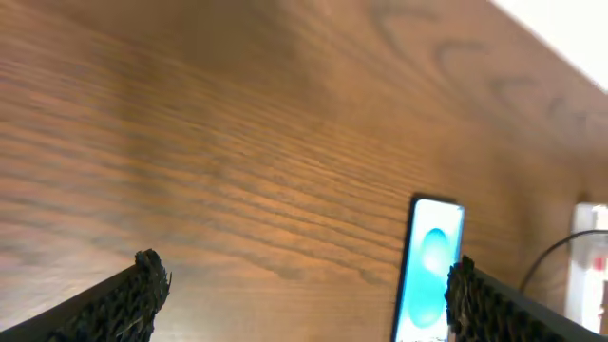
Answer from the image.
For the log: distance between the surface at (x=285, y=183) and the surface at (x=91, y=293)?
181 mm
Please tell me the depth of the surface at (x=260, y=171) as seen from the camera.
238 mm
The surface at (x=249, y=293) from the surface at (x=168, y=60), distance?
177 mm
